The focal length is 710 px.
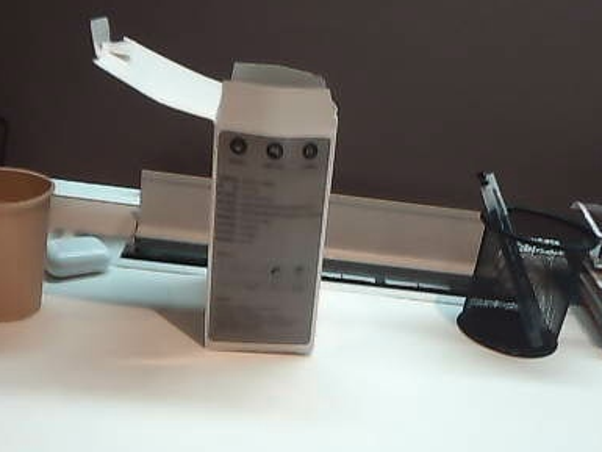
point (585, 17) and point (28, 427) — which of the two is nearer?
point (28, 427)

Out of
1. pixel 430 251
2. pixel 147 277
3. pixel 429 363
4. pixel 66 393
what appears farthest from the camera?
pixel 430 251

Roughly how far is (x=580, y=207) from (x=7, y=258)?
1.631 feet

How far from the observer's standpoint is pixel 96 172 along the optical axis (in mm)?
731

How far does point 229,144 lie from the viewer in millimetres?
449

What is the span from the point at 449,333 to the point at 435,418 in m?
0.130

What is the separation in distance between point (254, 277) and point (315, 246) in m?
0.047

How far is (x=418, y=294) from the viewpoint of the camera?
643 mm

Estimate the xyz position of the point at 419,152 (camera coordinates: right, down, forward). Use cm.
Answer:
(12.0, -7.4, 72.6)

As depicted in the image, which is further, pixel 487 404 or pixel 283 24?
pixel 283 24

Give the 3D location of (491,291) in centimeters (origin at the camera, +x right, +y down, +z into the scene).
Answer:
(15.6, 5.4, 57.7)

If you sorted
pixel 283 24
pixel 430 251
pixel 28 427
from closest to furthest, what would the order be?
pixel 28 427 → pixel 283 24 → pixel 430 251

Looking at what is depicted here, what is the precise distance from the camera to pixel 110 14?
2.211 ft

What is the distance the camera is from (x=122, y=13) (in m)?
0.674

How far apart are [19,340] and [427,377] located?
287 mm

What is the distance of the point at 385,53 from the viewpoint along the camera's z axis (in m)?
0.689

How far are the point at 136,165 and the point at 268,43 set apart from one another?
0.180m

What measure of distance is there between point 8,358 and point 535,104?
1.745ft

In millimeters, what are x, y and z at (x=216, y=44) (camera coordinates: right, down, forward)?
(-79, -169, 685)

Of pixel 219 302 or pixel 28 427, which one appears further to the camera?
pixel 219 302

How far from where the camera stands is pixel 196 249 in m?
0.669

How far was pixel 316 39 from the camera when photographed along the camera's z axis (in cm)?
68.3

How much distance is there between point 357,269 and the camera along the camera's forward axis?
68.3 centimetres
